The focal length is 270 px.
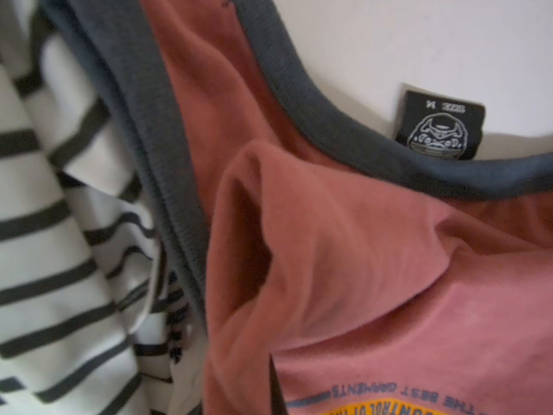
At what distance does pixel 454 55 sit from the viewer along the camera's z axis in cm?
13.6

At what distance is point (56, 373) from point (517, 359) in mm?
201

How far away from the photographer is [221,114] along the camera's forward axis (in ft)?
0.367

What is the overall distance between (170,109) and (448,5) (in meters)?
0.131

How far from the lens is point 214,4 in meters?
0.111

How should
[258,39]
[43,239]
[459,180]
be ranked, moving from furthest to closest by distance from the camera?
[459,180] → [258,39] → [43,239]

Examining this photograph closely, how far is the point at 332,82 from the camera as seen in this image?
132mm

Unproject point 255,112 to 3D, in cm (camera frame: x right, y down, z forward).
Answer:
(-1.0, -3.8, 11.6)

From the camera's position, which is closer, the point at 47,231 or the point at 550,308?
the point at 47,231

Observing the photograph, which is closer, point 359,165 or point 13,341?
point 13,341

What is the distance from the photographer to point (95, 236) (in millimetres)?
88

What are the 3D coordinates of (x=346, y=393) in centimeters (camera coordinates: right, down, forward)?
(3.3, 8.5, 13.4)

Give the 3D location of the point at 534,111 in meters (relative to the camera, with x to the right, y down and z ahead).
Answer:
(0.118, -0.041, 0.142)

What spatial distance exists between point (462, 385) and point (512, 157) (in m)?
0.109

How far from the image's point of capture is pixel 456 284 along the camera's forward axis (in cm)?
12.5

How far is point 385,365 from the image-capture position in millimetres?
133

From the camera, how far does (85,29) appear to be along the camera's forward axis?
0.228 ft

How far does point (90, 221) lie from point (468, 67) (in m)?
0.173

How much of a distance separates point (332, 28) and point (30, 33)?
11.6 centimetres

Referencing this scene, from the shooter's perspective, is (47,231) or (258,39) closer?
(47,231)

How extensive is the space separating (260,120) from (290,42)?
35mm

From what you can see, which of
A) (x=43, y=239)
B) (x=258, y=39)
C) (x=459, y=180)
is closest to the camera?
(x=43, y=239)

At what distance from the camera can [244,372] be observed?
0.064 meters
